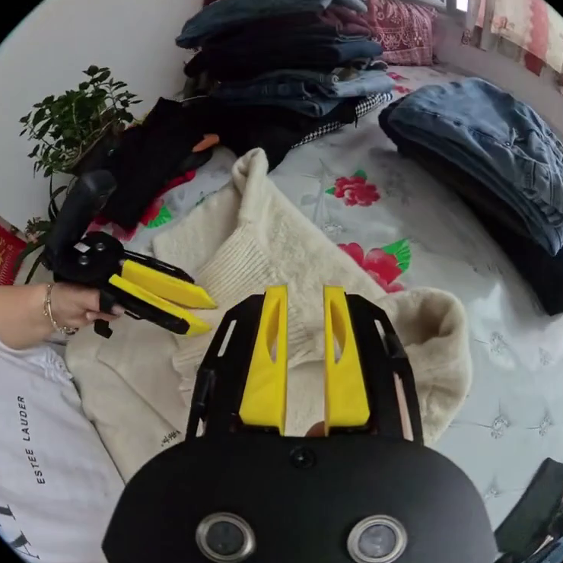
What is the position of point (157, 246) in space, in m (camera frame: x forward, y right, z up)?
(0.305, -0.196, 0.056)

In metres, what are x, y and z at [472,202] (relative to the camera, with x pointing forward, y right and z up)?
(0.243, 0.302, 0.131)

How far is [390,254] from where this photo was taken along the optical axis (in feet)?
0.865

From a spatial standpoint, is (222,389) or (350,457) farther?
(222,389)

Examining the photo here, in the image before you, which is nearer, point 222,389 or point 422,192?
point 222,389

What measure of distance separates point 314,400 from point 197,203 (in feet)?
1.263

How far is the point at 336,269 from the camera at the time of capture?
24.9 cm

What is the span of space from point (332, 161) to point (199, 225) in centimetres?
26.1

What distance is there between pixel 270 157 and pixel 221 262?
22.4 centimetres

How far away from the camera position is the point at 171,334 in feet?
0.855

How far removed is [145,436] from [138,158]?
1.657 ft

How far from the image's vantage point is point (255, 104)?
33.8 centimetres

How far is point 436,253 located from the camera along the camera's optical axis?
0.817 ft

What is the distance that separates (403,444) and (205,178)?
1.616ft

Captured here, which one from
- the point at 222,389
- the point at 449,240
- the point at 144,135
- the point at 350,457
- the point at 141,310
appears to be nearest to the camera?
the point at 350,457

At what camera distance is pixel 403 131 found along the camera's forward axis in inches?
10.29

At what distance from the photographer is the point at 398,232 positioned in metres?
0.274

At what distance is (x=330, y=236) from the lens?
294 millimetres

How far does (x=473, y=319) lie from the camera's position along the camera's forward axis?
0.203m

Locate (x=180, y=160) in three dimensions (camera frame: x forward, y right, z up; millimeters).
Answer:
(378, -210, 251)

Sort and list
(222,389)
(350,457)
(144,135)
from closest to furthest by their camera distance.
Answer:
(350,457) < (222,389) < (144,135)

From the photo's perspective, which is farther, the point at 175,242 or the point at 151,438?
the point at 175,242

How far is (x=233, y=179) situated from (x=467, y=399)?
43.5 cm
